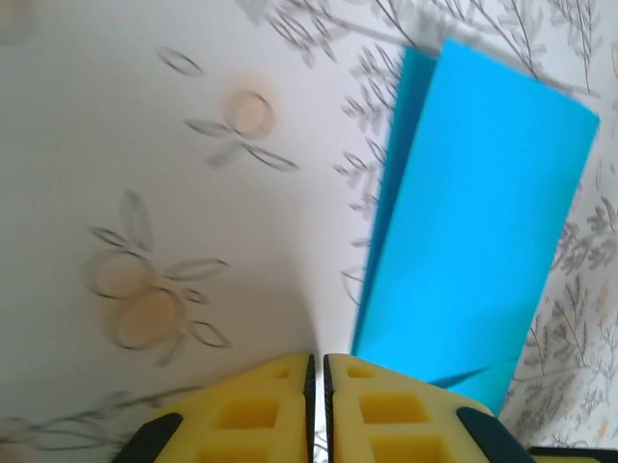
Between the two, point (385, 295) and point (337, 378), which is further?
point (385, 295)

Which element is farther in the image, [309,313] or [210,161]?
[309,313]

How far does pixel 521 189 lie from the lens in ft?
0.42

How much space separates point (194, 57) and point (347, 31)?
0.03 m

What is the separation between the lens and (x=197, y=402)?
0.07m

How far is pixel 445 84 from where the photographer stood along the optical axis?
0.315ft

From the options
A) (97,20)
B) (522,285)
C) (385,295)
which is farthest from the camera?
(522,285)

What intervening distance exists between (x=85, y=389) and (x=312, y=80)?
0.236 feet

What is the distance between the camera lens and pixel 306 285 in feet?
0.29

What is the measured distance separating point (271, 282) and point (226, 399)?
2.5 centimetres

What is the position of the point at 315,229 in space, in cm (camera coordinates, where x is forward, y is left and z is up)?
(8.6, -0.1, 0.1)

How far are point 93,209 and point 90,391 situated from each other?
3.3cm

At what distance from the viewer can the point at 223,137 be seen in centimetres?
6.9

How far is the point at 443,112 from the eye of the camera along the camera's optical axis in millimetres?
98

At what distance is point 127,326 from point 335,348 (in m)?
0.05

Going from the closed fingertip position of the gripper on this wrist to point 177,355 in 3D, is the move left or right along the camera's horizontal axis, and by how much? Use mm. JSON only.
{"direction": "left", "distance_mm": 29}

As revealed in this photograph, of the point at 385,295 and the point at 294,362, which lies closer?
the point at 294,362

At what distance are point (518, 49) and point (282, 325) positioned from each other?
0.10 metres

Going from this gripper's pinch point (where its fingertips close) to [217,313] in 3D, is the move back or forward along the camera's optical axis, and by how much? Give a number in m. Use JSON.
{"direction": "back", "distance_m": 0.017}

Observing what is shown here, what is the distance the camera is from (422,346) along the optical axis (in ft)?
0.39

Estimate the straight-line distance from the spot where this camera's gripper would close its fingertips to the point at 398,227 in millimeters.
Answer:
42

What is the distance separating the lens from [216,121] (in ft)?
0.22

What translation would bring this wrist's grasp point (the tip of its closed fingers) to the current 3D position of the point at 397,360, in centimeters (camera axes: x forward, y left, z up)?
(2.1, -2.4, -0.5)

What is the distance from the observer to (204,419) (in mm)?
62

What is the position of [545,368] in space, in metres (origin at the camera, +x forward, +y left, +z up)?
(0.183, -0.115, -0.068)

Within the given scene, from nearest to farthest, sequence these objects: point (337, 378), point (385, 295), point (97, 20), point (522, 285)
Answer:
point (97, 20)
point (337, 378)
point (385, 295)
point (522, 285)

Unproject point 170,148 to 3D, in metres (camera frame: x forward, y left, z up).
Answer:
(0.064, 0.024, 0.014)
